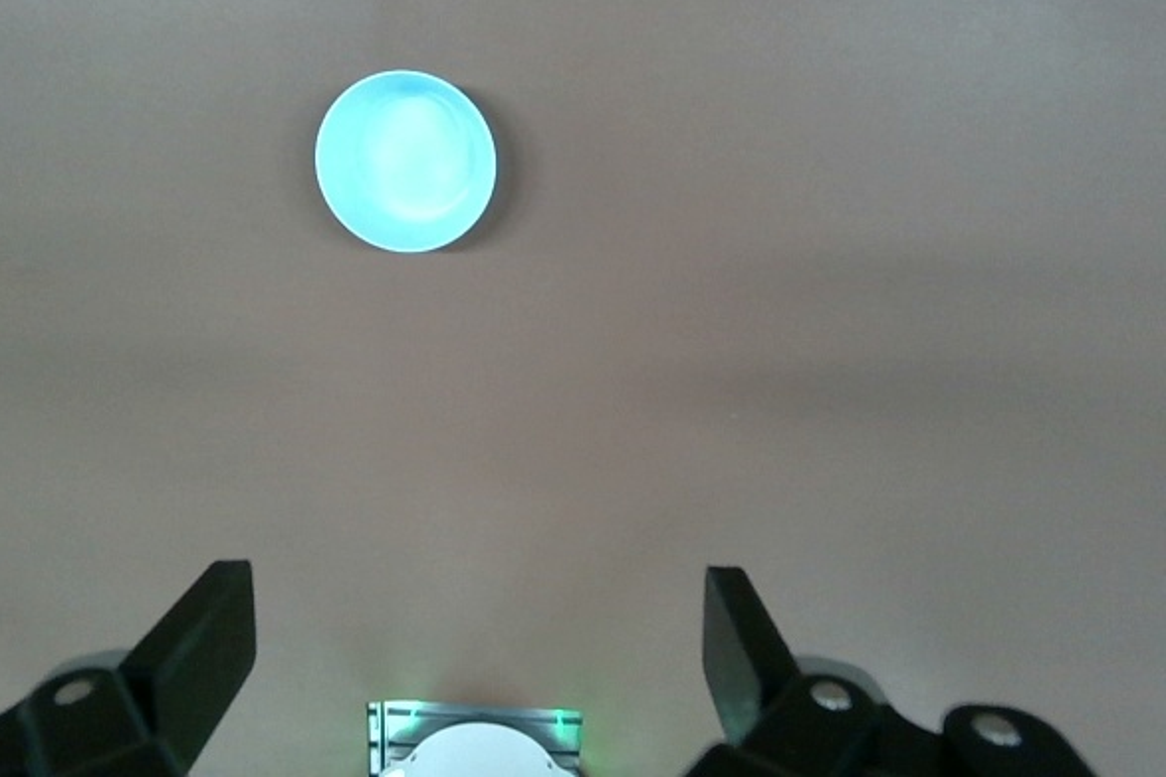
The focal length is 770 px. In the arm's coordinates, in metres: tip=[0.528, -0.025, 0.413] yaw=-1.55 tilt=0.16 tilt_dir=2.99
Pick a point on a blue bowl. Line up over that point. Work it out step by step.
Blue bowl: at (405, 153)
Spot straight below the gripper: (530, 233)
Error right in the picture ≈ -0.089 m
Error up in the picture ≈ 0.059 m
Picture right, in the arm's axes = (cos(yaw), sin(yaw)) = (cos(-1.55), sin(-1.55)) = (0.021, -1.000)
Picture up, in the arm's axes = (-sin(yaw), cos(yaw)) = (1.000, 0.021)
Move = error right × picture right + error up × picture up = -0.089 × (0.021, -1.000) + 0.059 × (1.000, 0.021) = (0.057, 0.090) m
Goal = tip + move = (0.528, -0.025) + (0.057, 0.090) = (0.585, 0.065) m
Distance to move = √(0.057² + 0.090²) = 0.107 m
Lined up before moving (within 0.02 m)? 0.107 ≥ 0.02, so no
